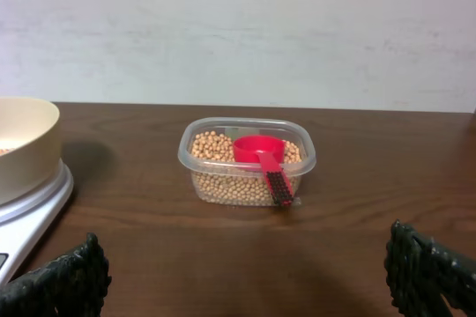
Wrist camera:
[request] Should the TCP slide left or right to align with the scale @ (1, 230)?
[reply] Left.
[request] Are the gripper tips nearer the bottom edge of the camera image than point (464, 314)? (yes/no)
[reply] No.
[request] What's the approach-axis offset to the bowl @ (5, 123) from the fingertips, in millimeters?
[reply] 268 mm.
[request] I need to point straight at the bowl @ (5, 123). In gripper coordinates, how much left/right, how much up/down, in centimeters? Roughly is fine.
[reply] Left by 30 cm, then down by 4 cm.
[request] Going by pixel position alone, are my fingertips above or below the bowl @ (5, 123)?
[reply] Below.
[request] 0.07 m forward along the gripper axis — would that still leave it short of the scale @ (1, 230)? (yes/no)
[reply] Yes.
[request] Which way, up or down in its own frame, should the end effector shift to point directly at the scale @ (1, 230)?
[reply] Down.
